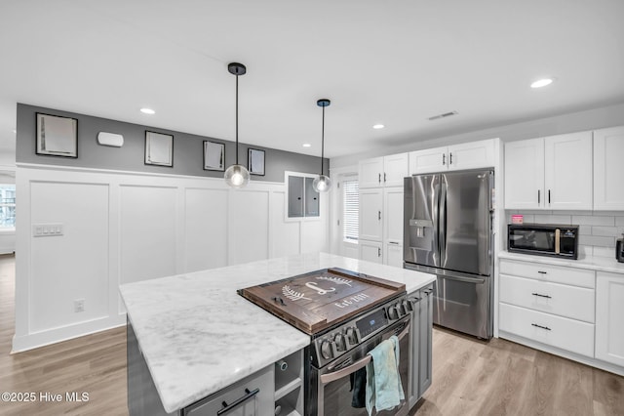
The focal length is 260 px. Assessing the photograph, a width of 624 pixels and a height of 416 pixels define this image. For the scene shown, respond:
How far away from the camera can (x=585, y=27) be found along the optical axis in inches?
57.0

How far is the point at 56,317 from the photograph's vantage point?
2.77 meters

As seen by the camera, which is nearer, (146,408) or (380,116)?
(146,408)

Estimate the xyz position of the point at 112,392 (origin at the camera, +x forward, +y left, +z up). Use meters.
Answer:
(2.07, 1.58, -1.46)

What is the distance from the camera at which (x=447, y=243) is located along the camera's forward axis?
9.96 ft

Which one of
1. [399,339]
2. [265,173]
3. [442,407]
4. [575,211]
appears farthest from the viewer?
[265,173]

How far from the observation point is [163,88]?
222cm

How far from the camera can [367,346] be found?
1.37 metres

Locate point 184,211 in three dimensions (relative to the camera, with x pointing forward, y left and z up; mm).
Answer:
(3617, 1765, -47)

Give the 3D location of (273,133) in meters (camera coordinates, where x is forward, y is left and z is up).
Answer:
(3.63, 0.54, 1.04)

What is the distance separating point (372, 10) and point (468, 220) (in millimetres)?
2396

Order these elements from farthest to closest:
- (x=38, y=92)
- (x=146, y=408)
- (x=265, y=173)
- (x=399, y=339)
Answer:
(x=265, y=173), (x=38, y=92), (x=399, y=339), (x=146, y=408)

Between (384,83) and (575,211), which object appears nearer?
(384,83)

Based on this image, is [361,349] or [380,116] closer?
[361,349]

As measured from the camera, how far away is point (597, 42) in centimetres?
157

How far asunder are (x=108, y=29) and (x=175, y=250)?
2689mm

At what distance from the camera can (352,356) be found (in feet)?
4.22

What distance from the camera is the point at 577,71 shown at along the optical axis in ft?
6.27

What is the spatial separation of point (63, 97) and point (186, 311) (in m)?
2.47

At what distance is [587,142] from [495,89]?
119cm

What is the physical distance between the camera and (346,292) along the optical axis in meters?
1.63

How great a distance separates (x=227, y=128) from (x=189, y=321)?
2.72 metres

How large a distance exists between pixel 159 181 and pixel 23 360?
7.01 ft
